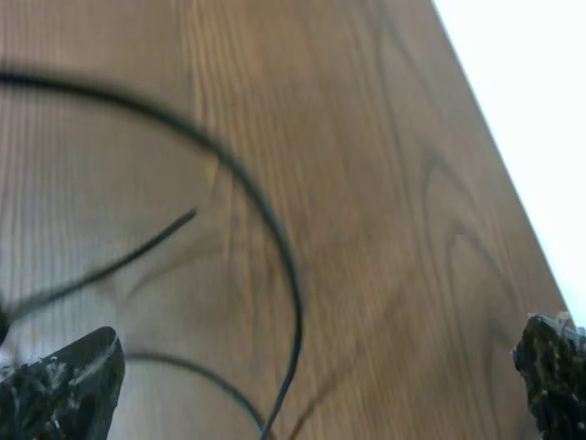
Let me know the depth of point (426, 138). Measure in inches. Around 18 inches.
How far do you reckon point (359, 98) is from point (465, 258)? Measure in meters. Just about 0.22 meters.
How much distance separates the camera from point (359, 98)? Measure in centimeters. Point (359, 98) sits about 46 centimeters away.
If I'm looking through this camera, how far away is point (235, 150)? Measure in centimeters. That's 41 centimeters.
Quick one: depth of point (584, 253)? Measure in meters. Depth: 0.40 meters.
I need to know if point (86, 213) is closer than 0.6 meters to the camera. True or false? True.
